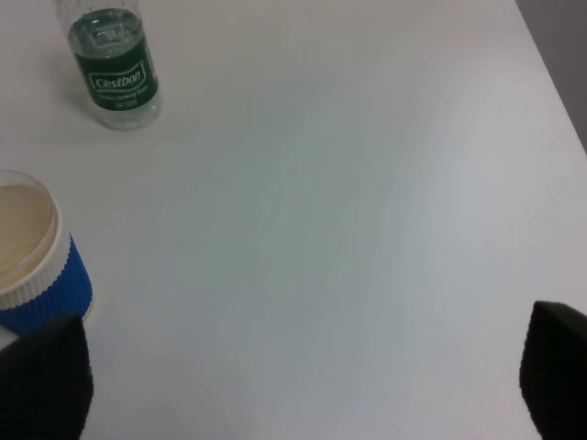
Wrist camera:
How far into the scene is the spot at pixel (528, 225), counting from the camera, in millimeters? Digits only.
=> 420
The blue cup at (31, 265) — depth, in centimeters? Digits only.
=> 28.6
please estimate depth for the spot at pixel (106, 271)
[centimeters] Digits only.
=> 36.9
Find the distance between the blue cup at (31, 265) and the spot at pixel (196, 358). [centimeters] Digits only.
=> 10.9
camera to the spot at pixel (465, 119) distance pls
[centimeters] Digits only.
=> 48.8
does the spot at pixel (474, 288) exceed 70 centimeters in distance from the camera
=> No.
